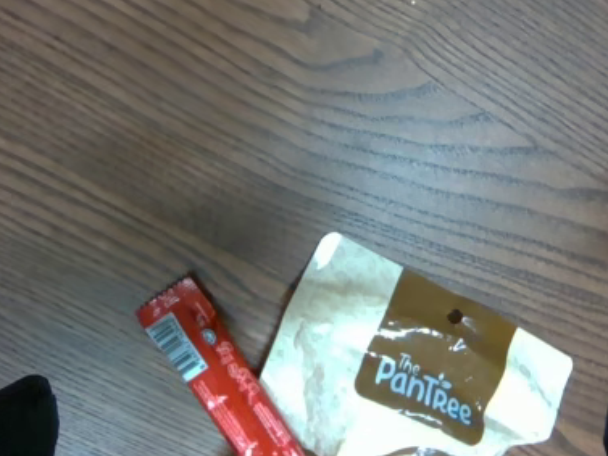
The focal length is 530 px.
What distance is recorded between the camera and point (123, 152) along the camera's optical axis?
249mm

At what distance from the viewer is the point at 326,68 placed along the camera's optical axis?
250mm

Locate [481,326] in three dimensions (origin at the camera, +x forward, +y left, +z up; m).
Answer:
(0.265, -0.091, -0.050)

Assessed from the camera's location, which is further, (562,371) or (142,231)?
(562,371)

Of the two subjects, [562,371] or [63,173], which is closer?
[63,173]

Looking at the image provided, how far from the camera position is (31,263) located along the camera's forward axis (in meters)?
0.254

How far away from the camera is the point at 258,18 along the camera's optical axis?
0.803ft

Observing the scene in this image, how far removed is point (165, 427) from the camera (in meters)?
0.271

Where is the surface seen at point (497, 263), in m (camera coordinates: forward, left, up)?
(0.271, -0.102, -0.019)

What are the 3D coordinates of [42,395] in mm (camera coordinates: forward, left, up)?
(95, 46, -30)

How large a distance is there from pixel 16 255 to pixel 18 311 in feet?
0.091

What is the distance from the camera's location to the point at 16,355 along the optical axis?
0.852 ft

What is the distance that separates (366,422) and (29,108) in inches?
8.46

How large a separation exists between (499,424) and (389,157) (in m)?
0.145

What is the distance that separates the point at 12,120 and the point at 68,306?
91mm

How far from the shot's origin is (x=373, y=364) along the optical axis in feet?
0.822

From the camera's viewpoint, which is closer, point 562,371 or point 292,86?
point 292,86

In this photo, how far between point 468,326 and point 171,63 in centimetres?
19.3

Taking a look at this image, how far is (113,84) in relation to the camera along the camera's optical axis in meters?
0.244

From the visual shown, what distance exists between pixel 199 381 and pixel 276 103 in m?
0.138

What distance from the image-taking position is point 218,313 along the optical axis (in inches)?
10.38
